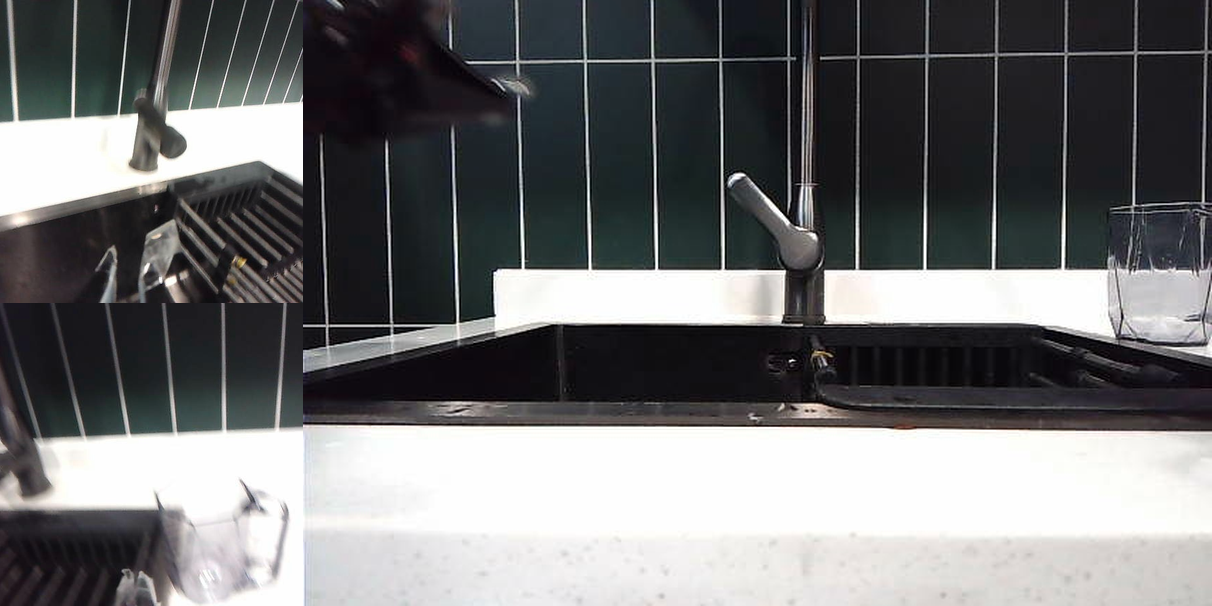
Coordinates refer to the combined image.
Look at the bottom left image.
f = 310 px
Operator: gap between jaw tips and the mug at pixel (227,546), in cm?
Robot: 25.4 centimetres
